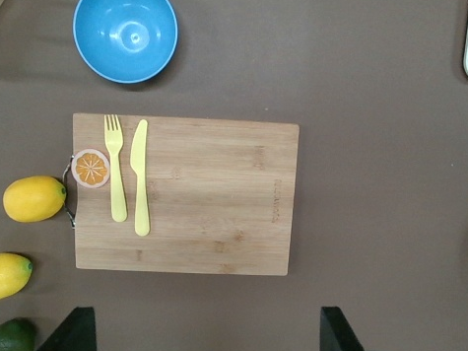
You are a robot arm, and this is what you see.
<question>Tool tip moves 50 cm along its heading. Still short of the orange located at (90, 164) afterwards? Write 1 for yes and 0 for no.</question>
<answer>0</answer>
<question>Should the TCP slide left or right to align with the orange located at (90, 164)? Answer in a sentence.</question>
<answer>Aligning the TCP with the orange located at (90, 164) requires a shift to the left.</answer>
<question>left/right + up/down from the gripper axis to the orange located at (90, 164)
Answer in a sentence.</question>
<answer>The in-plane displacement from the gripper axis to the orange located at (90, 164) amounts to 19.8 cm left and 3.8 cm up.</answer>
